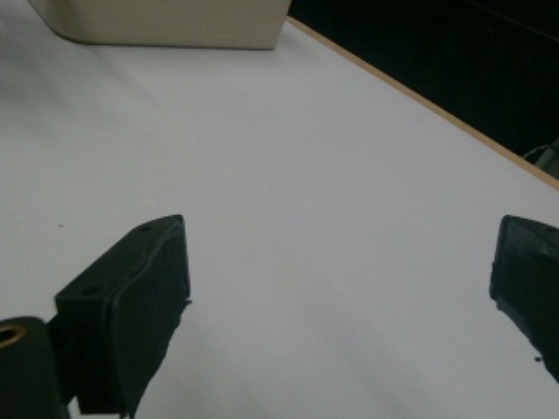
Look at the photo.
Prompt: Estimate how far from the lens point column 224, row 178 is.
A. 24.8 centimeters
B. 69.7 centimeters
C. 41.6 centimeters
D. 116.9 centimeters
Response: A

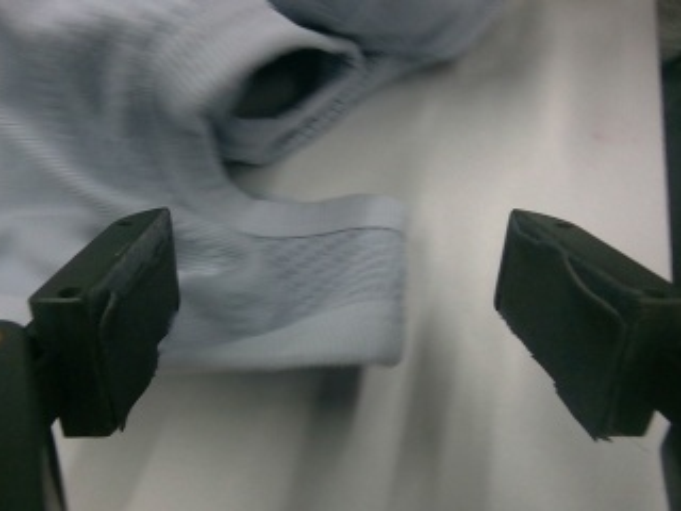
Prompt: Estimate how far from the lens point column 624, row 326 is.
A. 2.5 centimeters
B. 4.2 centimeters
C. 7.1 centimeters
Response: C

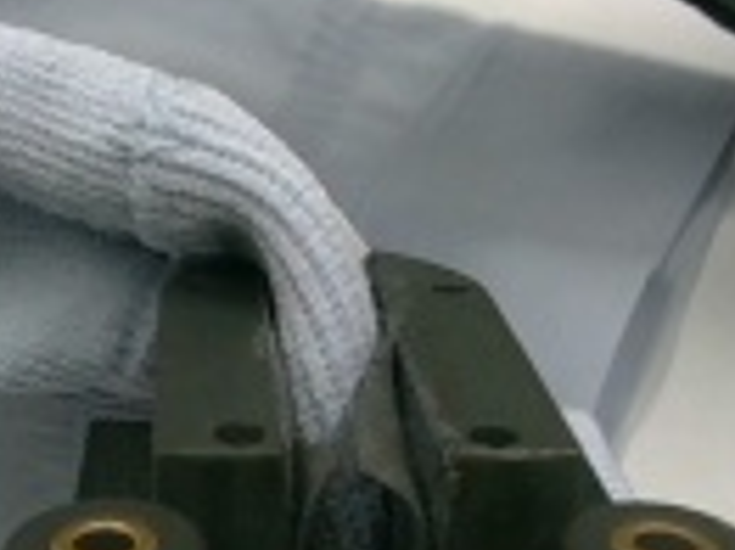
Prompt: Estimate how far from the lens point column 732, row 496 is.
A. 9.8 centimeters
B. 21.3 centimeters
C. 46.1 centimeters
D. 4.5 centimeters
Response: B

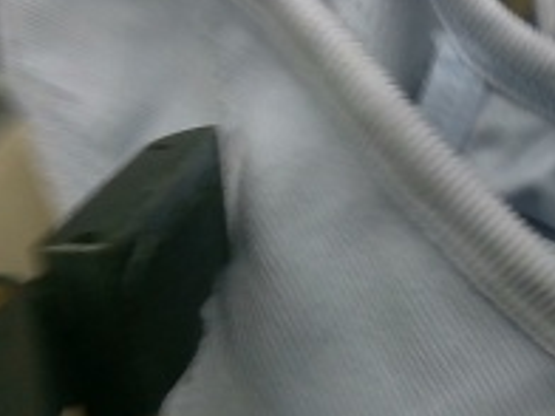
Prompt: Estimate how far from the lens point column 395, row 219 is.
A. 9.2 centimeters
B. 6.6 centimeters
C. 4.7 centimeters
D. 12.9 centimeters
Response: A

